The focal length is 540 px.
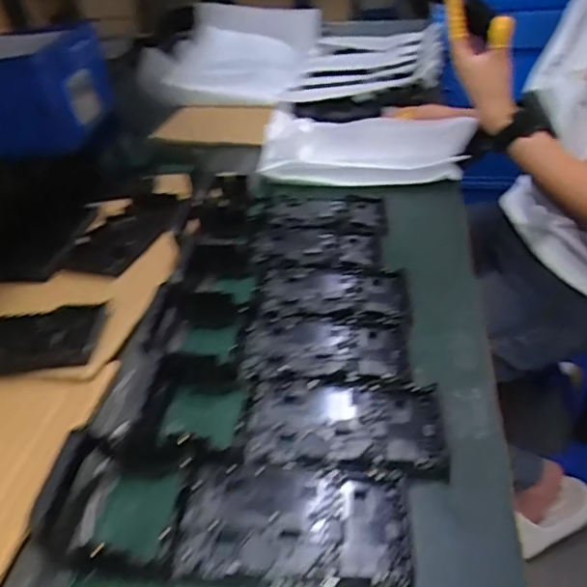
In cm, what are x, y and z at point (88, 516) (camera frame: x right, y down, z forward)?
(-13.2, 14.3, 34.6)

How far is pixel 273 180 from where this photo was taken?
0.717m

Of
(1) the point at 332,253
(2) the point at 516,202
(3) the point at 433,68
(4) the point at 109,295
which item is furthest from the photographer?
(3) the point at 433,68

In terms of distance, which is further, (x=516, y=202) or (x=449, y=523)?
(x=516, y=202)

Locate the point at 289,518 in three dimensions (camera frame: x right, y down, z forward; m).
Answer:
(-0.003, 0.139, 0.333)

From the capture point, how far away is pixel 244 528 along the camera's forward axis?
1.080 ft

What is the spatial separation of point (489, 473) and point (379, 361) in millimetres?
115

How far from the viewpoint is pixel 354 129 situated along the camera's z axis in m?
0.696

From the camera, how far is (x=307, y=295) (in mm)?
513

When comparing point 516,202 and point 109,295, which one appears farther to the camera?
point 516,202

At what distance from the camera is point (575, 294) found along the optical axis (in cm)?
81.0

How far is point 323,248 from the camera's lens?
58.8 centimetres

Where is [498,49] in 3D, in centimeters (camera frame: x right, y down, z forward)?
(25.3, -30.1, 66.3)

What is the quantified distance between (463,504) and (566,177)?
1.533 feet

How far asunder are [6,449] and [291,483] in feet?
0.728

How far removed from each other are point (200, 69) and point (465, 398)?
885 mm

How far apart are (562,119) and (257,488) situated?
64.4cm

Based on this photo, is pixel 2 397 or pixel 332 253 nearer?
pixel 2 397

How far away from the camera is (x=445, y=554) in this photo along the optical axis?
1.052 feet

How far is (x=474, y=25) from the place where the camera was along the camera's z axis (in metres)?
0.704

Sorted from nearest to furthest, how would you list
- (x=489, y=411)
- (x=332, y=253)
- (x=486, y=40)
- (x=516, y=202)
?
(x=489, y=411) → (x=332, y=253) → (x=486, y=40) → (x=516, y=202)

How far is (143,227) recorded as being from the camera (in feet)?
2.047

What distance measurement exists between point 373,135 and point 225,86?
0.466 meters
